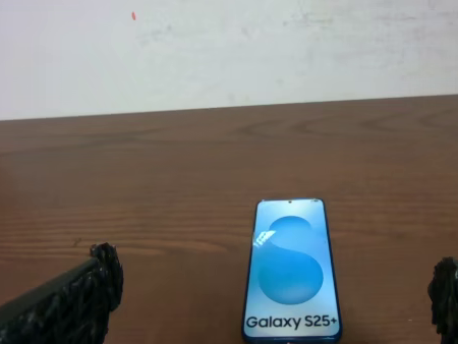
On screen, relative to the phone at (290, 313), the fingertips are higher.
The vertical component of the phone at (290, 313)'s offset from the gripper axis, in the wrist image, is 143 mm down.
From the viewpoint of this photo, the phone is 251 mm away.
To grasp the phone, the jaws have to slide right.
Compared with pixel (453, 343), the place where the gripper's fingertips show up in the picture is higher.
